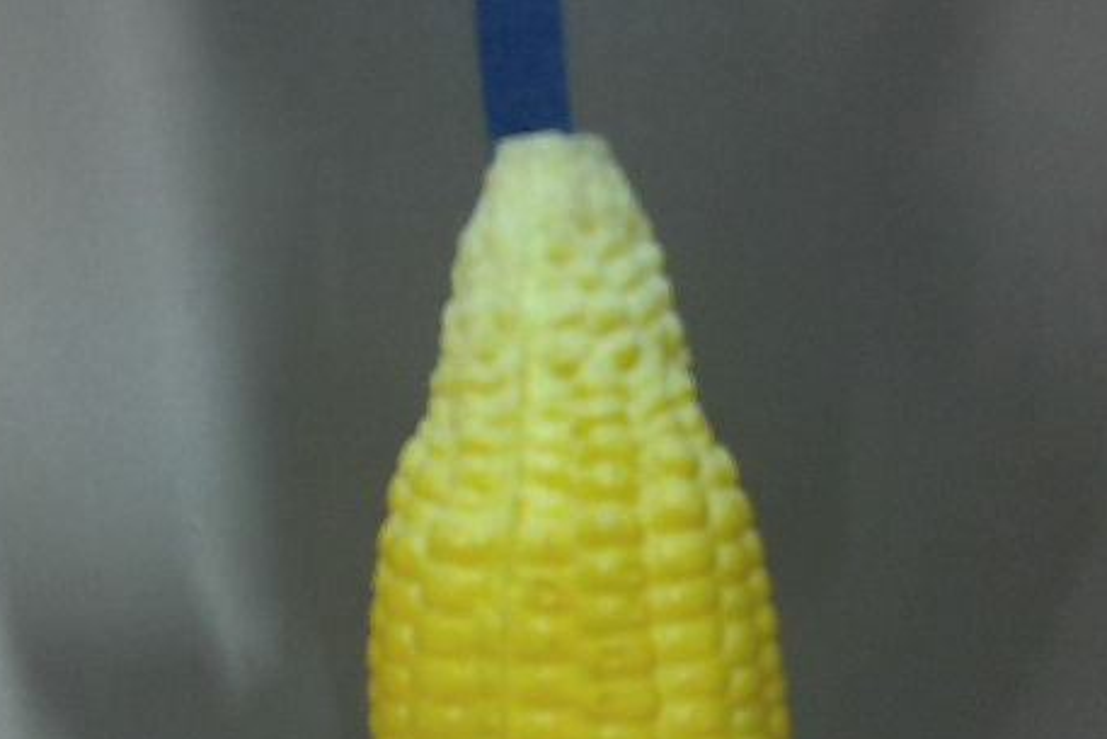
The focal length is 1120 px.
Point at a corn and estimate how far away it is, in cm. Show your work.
Pixel: (582, 728)
Opposite edges: (376, 597), (766, 583)
Size in the image = √((766 - 376)² + (597 - 583)²) = 390 px
Actual size ≈ 3.6 cm
Distance from the camera = focal length · actual size / size in the image = 1120 · 3.6 / 390 = 10.3 cm
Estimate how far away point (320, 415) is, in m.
0.14
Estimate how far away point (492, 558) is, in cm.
9.8
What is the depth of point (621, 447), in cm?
9.6
